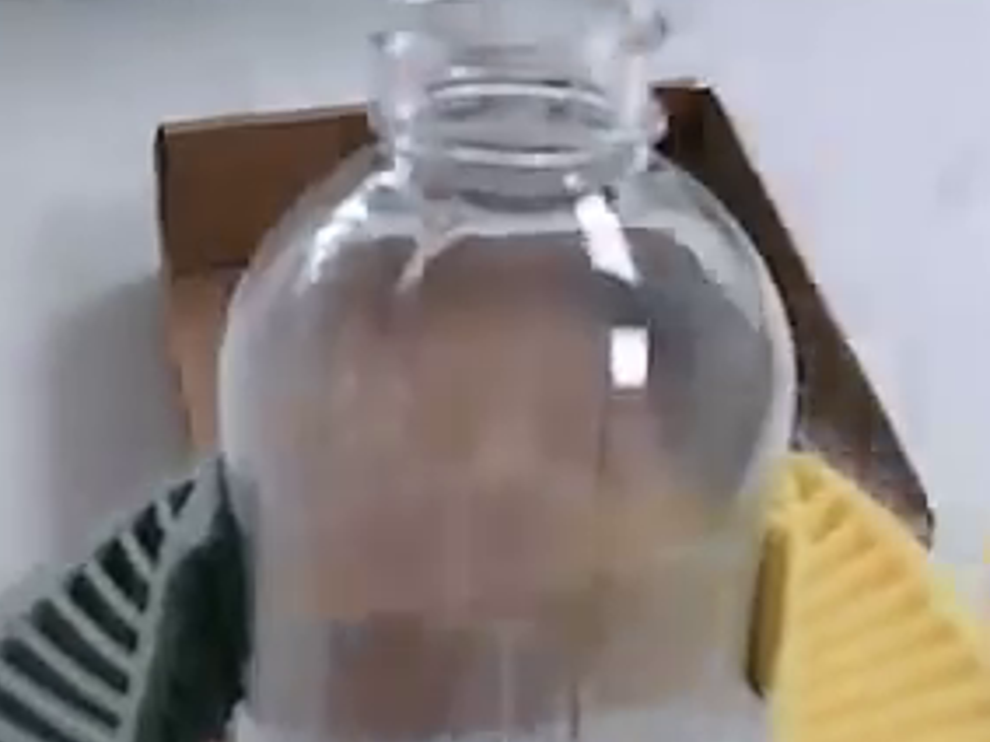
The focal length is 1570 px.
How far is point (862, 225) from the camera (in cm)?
46.8
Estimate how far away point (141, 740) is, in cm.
9.3
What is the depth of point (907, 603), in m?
0.104
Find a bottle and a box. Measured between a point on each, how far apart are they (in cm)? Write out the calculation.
Bottle: at (512, 379), depth ≈ 10.7 cm
Box: at (232, 173), depth ≈ 40.7 cm
Offset in the image plane ≈ 5.8 cm
Depth offset = 40.7 - 10.7 = 30.0 cm
Straight-line distance = √(offset in the image plane² + depth offset²) = √(5.8² + 30.0²) = 30.6 cm
